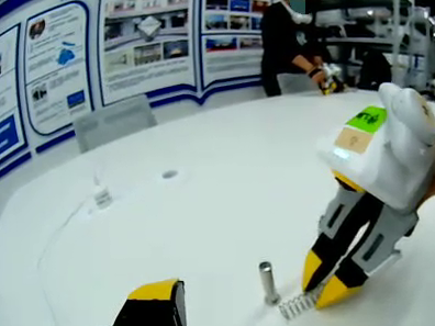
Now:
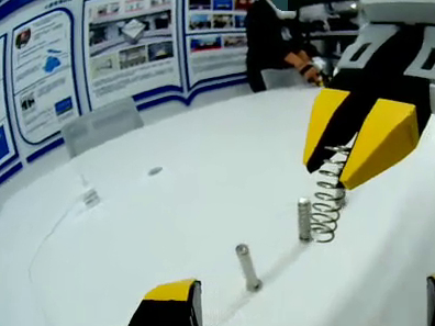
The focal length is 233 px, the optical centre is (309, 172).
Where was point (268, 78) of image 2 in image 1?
[284, 82]
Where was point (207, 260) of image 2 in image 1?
[224, 270]
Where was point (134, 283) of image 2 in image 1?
hidden
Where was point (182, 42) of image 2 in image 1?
[198, 41]
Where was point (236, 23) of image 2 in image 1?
[253, 25]
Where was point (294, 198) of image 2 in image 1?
[316, 212]
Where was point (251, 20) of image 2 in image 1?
[266, 22]
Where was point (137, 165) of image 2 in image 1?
[151, 165]
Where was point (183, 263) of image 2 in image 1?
[195, 270]
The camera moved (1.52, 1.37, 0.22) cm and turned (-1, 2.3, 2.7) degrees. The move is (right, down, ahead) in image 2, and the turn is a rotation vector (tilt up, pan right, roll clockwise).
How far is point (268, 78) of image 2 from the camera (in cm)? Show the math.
Same point in image 1: (284, 82)
Lens distortion: too large to triangulate
Estimated depth ~ 143.1 cm
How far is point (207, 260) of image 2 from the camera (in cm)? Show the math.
Same point in image 1: (224, 270)
Lens distortion: too large to triangulate
Estimated depth ~ 24.2 cm
